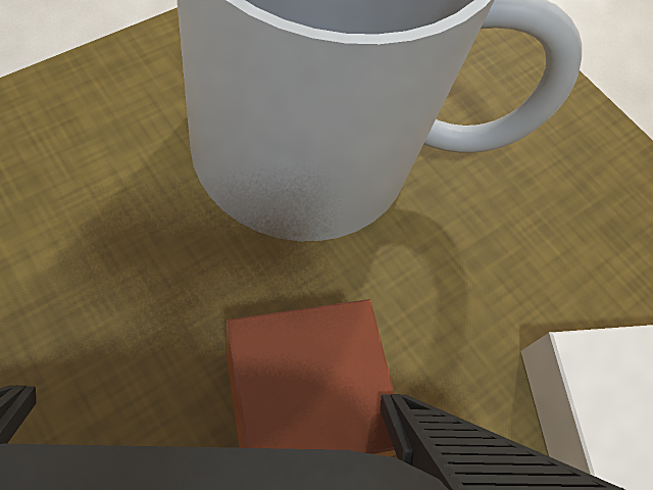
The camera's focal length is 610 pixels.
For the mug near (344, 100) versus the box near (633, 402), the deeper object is the box.
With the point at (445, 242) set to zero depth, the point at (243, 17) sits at -97 mm.
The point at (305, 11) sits 240 mm from the camera.
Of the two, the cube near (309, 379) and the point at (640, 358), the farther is the point at (640, 358).
